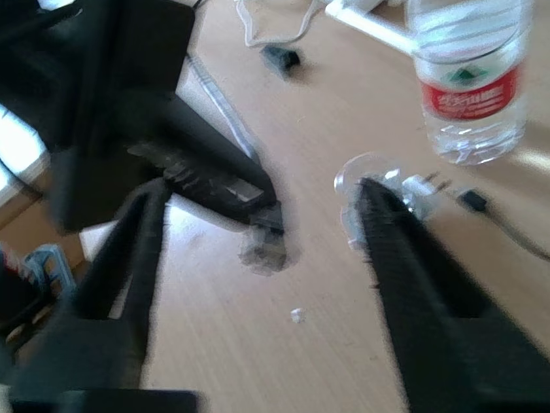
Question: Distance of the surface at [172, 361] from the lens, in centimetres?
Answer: 37.4 centimetres

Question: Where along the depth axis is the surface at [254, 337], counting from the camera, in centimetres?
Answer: 35.7 centimetres

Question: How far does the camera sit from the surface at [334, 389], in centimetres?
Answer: 31.6 centimetres

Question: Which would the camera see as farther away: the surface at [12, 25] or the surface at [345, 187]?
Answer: The surface at [345, 187]

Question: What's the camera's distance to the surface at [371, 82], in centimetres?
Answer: 44.8 centimetres

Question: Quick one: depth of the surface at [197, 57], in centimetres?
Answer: 62.9 centimetres

